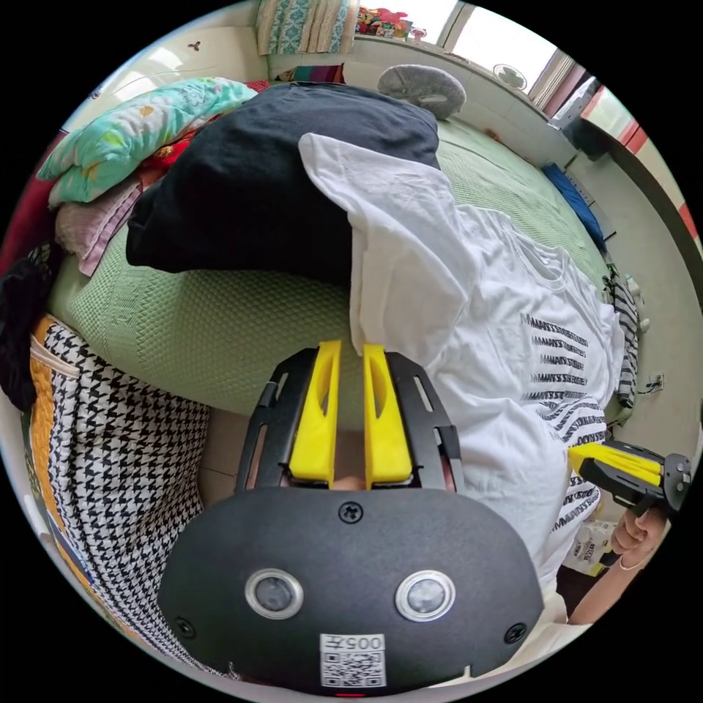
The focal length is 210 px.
Which object has the greater depth, the surface at x=254, y=191 or the surface at x=490, y=314? Answer in a sentence.
Answer:
For the surface at x=254, y=191 versus the surface at x=490, y=314, the deeper object is the surface at x=490, y=314.
Which object has the greater depth, the surface at x=217, y=434 or the surface at x=231, y=328? Answer in a sentence.
Answer:
For the surface at x=217, y=434 versus the surface at x=231, y=328, the deeper object is the surface at x=217, y=434.
Which object has the greater depth, the surface at x=448, y=215 or the surface at x=500, y=294? Answer in a sentence.
Answer:
For the surface at x=448, y=215 versus the surface at x=500, y=294, the deeper object is the surface at x=500, y=294.
Distance of the surface at x=254, y=191 relative to the surface at x=490, y=314? Round it. Answer in a sentence.
Answer:
The vector from the surface at x=490, y=314 to the surface at x=254, y=191 has a length of 30 cm.
